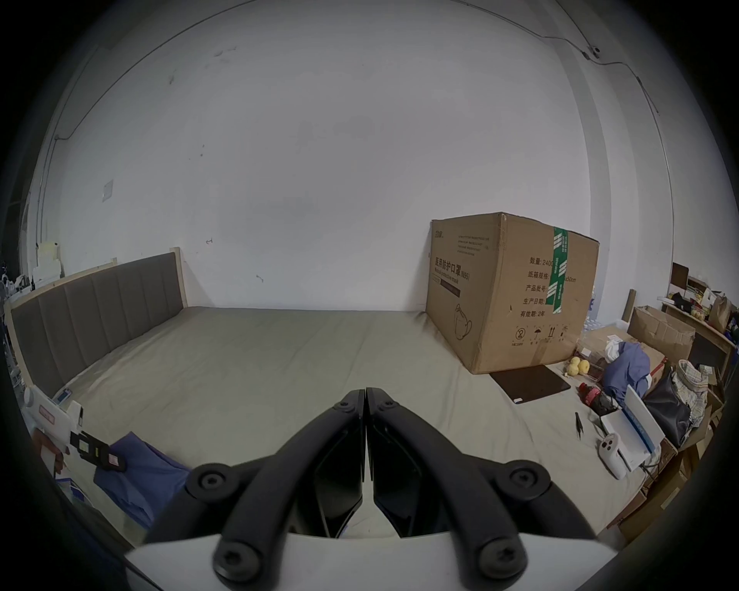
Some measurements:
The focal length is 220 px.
point column 261, row 284 distance from viewpoint (centimetres): 112.4
point column 478, row 282 distance from viewpoint (centimetres): 63.5
point column 365, row 332 distance from viewpoint (centimetres): 91.0
point column 525, row 329 distance from viewpoint (centimetres): 58.8
point column 517, row 425 distance from viewpoint (centimetres): 39.6
